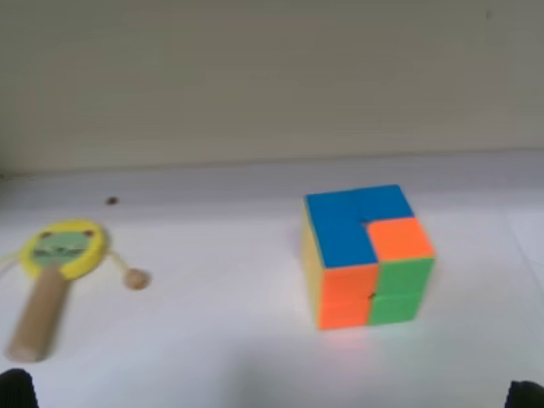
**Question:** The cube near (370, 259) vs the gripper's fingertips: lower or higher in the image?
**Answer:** The cube near (370, 259) is higher in the image.

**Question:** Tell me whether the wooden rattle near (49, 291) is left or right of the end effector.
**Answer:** I'd say left.

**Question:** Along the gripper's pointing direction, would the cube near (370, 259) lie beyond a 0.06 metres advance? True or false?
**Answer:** True

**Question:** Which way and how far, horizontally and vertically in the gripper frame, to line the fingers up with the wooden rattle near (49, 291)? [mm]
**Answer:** Move 116 millimetres left and 68 millimetres down.

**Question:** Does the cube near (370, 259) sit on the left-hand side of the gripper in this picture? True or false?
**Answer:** False

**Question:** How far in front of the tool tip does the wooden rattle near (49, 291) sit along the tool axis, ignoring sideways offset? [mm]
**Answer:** 134 millimetres along the approach axis.

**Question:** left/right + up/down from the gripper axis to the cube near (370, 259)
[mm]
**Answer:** Shift 54 millimetres right and 26 millimetres down.

